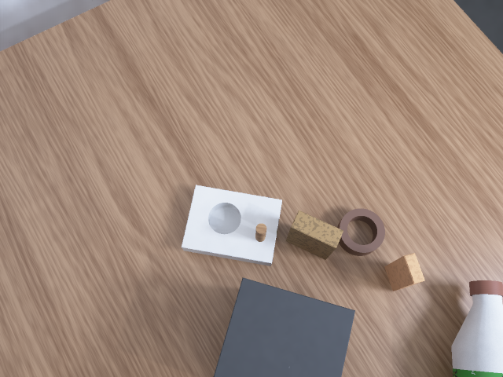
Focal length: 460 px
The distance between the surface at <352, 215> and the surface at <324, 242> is 7.2 cm.
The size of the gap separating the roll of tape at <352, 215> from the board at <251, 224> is 6.5 cm.
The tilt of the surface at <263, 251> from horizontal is 0 degrees.
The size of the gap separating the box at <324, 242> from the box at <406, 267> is 6.0 cm.
